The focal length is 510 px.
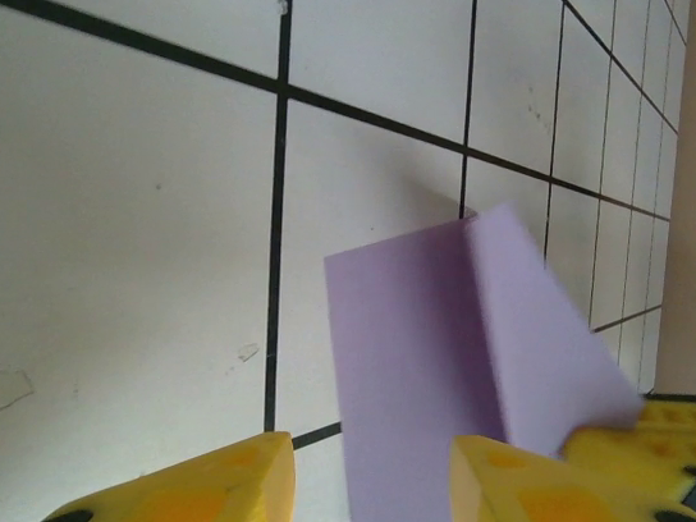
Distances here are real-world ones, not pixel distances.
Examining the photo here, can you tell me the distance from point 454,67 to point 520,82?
6.3cm

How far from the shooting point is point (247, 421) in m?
0.135

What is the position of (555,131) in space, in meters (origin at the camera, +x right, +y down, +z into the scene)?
(0.119, -0.074, 0.287)

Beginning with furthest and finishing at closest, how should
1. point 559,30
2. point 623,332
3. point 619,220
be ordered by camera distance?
1. point 623,332
2. point 619,220
3. point 559,30

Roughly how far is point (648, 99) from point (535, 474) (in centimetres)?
48.7

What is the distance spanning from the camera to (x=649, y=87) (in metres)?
0.453

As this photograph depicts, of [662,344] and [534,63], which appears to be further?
[662,344]

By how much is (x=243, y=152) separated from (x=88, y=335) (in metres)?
0.056

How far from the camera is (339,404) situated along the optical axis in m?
0.163

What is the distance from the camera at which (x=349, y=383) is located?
0.165m

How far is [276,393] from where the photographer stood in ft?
0.465

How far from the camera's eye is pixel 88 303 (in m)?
0.103

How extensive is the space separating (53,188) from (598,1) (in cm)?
35.3

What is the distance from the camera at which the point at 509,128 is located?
241 mm

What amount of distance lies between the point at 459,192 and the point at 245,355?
0.390 ft

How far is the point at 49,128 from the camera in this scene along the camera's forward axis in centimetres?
9.6

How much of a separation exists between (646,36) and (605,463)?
40.6 cm

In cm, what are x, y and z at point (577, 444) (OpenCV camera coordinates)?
(8.4, 6.8, 18.1)

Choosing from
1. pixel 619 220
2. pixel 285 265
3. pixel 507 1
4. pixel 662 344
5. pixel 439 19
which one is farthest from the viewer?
pixel 662 344

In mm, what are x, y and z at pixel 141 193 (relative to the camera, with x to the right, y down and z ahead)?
(-44, -14, 109)

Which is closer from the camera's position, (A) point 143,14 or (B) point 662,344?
(A) point 143,14

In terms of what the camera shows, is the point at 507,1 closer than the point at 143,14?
No

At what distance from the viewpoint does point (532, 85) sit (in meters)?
0.258
